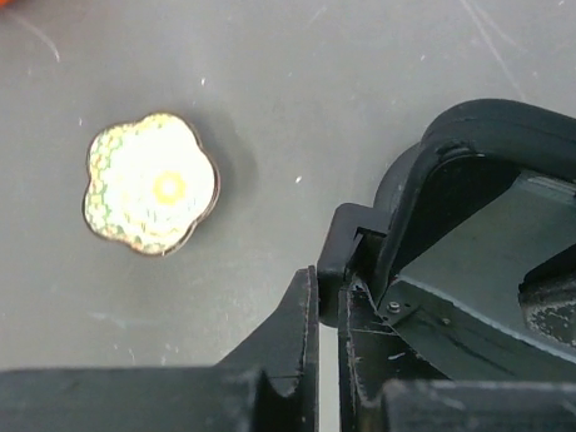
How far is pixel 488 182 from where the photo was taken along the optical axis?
8.5 cm

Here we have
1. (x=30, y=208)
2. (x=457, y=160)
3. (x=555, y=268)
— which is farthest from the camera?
(x=30, y=208)

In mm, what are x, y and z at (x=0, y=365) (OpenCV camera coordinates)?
(-226, 118, 401)

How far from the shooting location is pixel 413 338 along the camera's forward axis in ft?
0.463

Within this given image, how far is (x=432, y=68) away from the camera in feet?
1.110

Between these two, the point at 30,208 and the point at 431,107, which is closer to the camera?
the point at 431,107

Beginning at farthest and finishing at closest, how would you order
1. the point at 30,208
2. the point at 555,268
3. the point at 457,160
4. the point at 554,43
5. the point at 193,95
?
the point at 30,208 > the point at 193,95 > the point at 554,43 > the point at 555,268 > the point at 457,160

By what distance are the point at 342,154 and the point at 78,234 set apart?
0.703 ft

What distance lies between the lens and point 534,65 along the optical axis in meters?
0.323

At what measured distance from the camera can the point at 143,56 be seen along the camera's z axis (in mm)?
390

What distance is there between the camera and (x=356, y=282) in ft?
0.430

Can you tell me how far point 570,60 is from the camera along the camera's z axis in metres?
0.317

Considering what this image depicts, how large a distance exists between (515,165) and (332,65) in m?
0.298

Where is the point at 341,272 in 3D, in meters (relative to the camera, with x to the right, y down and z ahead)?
(0.014, 0.014, 0.125)

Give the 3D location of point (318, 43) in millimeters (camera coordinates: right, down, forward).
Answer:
(23, -127, 359)

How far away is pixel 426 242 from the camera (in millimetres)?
113

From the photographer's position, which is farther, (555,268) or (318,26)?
(318,26)

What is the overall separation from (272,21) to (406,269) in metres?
0.288

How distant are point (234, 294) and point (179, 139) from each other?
117mm

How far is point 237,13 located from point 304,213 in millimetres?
161

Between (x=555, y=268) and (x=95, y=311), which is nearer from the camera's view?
(x=555, y=268)

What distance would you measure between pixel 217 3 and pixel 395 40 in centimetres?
14.0

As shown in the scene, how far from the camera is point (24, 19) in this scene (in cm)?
41.7
